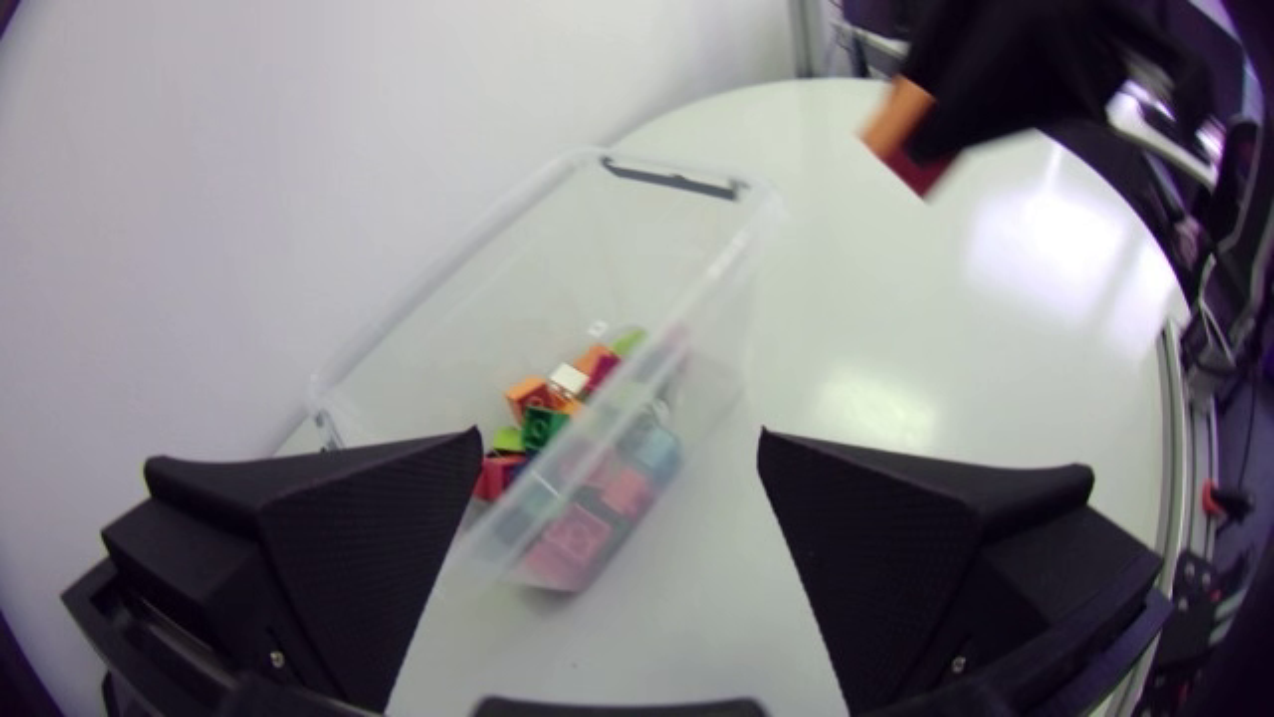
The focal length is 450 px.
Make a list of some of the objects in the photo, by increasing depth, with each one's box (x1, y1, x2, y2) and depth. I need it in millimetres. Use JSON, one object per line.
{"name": "blue toy brick", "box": [494, 482, 559, 548], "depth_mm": 160}
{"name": "red toy brick", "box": [522, 540, 589, 592], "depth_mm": 223}
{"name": "red toy brick", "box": [541, 504, 611, 568], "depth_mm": 229}
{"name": "blue toy brick", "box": [627, 426, 681, 486], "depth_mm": 268}
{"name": "green toy brick", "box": [522, 406, 569, 452], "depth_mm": 331}
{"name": "green toy brick", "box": [492, 426, 526, 454], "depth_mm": 347}
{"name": "white toy brick", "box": [549, 362, 589, 398], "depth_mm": 373}
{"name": "clear plastic bin", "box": [311, 149, 780, 592], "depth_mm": 385}

